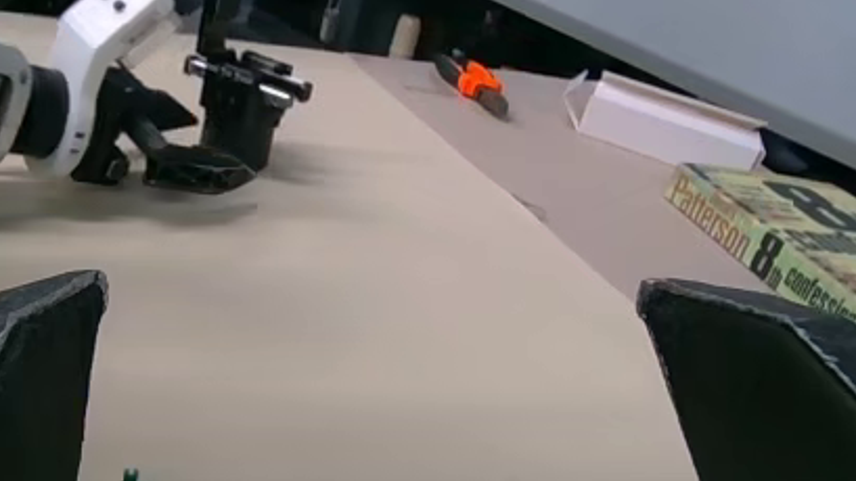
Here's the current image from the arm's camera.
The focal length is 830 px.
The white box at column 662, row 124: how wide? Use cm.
6.8 centimeters
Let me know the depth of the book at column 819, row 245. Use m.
0.573 meters
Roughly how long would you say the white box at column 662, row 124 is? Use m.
0.191 meters
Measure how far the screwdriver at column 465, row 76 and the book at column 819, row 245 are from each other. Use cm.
36.6 centimeters
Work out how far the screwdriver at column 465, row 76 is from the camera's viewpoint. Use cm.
83.0 centimeters
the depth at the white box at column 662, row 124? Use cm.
77.9 centimeters
